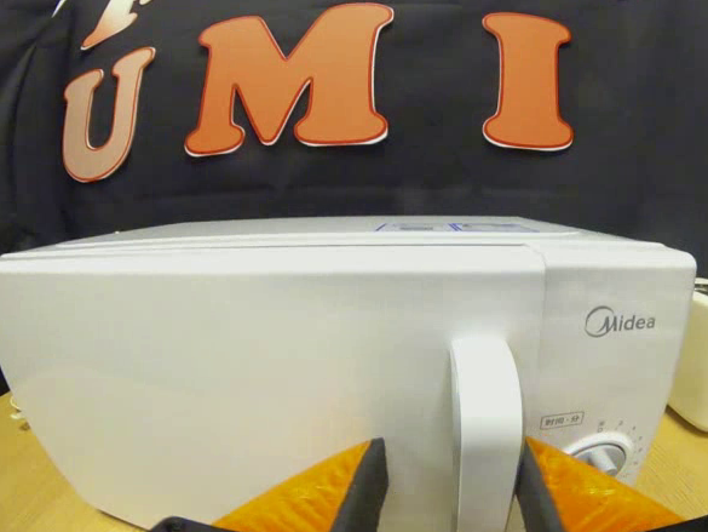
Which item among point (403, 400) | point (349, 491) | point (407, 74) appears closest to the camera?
point (349, 491)

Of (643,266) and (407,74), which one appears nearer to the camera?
(643,266)

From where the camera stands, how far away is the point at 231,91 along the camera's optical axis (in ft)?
2.035

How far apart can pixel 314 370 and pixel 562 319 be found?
8.1 centimetres

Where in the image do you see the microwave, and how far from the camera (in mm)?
[249, 381], 125 mm

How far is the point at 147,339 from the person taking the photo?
131mm

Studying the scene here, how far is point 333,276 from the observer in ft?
0.379

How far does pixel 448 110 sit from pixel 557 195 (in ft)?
0.800

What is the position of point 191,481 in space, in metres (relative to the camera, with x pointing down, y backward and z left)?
(0.110, -0.145, 0.083)

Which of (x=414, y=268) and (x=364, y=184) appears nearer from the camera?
(x=414, y=268)

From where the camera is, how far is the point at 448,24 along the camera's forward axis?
554 millimetres

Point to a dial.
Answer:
(606, 453)

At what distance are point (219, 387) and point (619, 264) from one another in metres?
0.143

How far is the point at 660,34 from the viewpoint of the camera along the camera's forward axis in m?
0.481

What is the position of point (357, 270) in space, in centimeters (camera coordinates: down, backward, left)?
(0.2, -11.5, -0.1)

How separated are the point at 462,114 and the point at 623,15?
1.580ft

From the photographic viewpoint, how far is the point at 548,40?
53.1 cm

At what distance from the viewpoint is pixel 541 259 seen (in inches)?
4.14

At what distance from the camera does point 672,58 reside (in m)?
0.484
